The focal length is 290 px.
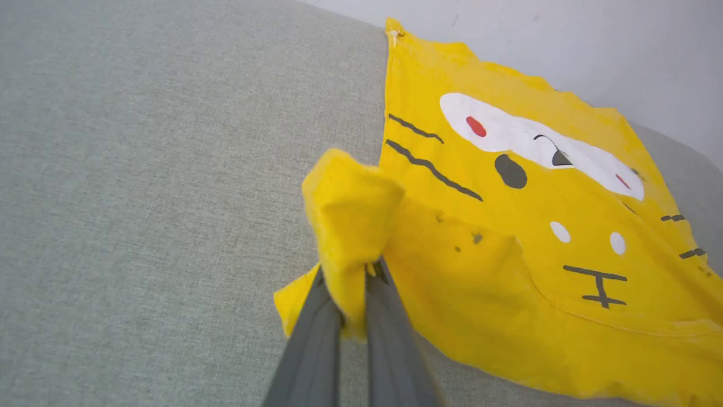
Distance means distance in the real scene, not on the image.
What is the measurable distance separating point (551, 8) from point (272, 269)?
590 mm

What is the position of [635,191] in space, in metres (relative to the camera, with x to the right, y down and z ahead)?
(0.269, -0.011, 0.278)

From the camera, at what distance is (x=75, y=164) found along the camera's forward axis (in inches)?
6.46

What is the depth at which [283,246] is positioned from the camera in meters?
0.169

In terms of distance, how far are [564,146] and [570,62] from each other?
14.48 inches

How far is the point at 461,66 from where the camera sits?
334 millimetres

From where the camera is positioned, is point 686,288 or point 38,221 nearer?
point 38,221

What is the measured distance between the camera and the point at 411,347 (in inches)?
2.37

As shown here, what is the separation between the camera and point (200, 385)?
0.433 feet

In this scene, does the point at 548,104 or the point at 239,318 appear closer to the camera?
the point at 239,318

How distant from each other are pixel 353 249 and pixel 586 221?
0.810 feet

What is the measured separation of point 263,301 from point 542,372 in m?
0.159

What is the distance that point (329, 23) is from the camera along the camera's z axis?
33.1cm

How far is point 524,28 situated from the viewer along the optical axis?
48.9cm

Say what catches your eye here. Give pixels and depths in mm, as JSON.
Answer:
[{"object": "garment", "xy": [537, 187], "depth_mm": 242}]

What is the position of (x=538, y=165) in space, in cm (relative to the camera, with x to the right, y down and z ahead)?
(15.6, -3.3, 25.7)

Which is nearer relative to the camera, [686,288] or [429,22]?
[686,288]

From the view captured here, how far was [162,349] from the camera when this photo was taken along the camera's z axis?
0.134 metres
